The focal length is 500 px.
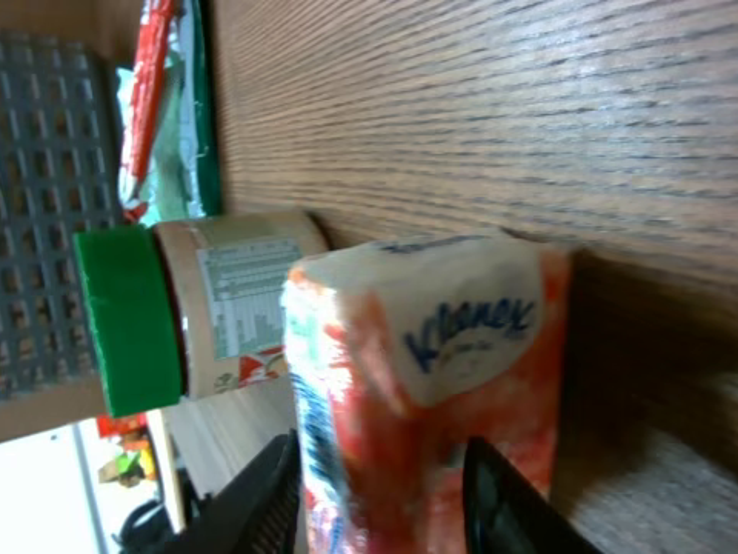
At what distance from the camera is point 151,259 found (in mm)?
159

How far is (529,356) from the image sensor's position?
92 mm

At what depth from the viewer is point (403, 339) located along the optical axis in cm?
7.7

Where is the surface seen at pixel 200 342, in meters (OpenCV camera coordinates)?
(-0.054, 0.021, 0.161)

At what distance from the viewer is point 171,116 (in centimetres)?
29.5

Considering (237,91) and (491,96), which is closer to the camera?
(491,96)

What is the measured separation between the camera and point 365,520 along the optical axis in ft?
0.28

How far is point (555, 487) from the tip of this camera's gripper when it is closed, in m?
0.05

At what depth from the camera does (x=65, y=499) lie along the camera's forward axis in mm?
2367

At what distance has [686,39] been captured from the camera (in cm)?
7.5

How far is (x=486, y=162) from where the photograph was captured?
0.12 meters

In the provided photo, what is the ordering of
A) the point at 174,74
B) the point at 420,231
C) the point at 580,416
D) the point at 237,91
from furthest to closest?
the point at 174,74 > the point at 237,91 > the point at 420,231 > the point at 580,416

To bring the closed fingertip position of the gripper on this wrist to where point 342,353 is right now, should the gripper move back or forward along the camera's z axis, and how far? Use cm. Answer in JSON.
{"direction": "back", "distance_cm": 1.7}

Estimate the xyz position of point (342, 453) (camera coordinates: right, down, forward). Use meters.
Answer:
(-0.004, 0.029, 0.083)

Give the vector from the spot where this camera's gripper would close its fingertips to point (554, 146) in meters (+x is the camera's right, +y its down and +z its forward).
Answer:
(0.035, -0.061, 0.004)

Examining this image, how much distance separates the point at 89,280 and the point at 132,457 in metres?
2.61

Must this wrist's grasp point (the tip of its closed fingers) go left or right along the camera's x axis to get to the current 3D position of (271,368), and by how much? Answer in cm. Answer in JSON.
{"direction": "left", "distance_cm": 3.7}

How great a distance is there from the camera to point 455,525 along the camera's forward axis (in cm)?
9.5

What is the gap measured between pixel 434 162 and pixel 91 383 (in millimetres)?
908

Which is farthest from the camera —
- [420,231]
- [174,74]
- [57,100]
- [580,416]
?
[57,100]

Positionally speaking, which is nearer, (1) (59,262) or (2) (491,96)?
(2) (491,96)

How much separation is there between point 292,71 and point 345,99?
0.146ft

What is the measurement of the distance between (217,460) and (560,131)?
0.47 meters

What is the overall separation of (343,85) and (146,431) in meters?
2.62

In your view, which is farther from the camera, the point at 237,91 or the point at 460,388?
the point at 237,91

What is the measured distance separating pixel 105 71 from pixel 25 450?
241.1 cm

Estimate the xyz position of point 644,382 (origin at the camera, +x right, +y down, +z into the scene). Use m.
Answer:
(0.051, 0.019, 0.090)
